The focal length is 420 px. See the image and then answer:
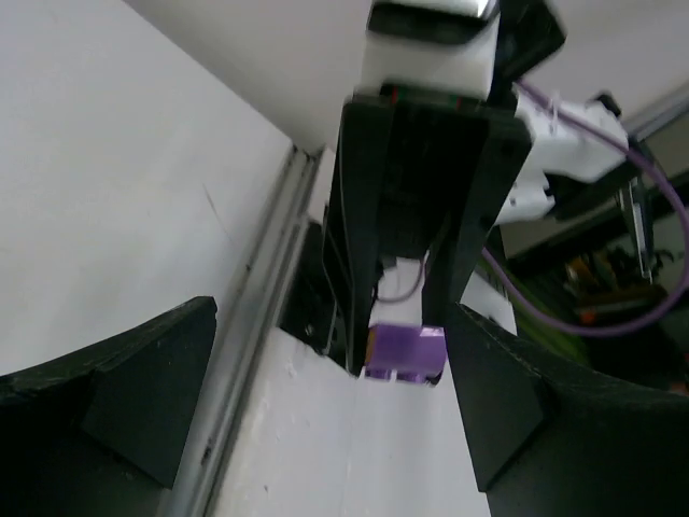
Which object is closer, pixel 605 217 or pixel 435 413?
pixel 435 413

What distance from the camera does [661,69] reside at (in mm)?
590

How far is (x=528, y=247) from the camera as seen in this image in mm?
3310

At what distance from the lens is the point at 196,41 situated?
653 millimetres

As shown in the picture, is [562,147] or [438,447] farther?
[438,447]

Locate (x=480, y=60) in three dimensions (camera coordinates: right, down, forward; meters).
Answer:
(0.056, -0.083, 0.173)

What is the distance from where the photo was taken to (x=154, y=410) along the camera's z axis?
0.104m

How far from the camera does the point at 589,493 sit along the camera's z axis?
0.065 metres

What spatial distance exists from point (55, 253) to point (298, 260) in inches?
11.13

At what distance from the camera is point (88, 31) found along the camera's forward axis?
52.6cm

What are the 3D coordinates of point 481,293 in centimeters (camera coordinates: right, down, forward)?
(30.5, 6.9, 93.9)

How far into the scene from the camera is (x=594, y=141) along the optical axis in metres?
0.384

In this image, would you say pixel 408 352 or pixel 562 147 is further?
pixel 562 147

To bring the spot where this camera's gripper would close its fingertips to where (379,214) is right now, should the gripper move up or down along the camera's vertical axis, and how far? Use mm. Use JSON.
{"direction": "up", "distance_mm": 42}

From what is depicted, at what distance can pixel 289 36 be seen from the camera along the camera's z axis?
0.636 meters

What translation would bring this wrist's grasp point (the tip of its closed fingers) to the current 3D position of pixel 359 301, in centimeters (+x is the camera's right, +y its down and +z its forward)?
(1.2, 0.0, 3.7)

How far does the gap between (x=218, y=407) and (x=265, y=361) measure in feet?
0.237

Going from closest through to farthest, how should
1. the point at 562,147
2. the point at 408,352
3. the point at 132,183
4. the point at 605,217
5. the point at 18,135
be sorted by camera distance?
the point at 408,352
the point at 562,147
the point at 18,135
the point at 132,183
the point at 605,217

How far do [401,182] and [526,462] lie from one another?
0.146m

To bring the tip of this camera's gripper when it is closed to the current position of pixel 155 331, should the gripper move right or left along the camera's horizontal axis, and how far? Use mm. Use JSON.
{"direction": "left", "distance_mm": 43}

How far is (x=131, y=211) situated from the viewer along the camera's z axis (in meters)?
0.456

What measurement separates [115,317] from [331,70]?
48.6 cm

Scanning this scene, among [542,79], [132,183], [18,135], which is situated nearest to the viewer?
[18,135]

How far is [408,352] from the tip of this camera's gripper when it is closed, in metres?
0.045

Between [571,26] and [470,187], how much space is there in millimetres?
538

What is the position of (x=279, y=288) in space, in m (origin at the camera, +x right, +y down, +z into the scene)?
(-0.086, 0.034, 0.560)

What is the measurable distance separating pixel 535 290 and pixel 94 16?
136.63 inches
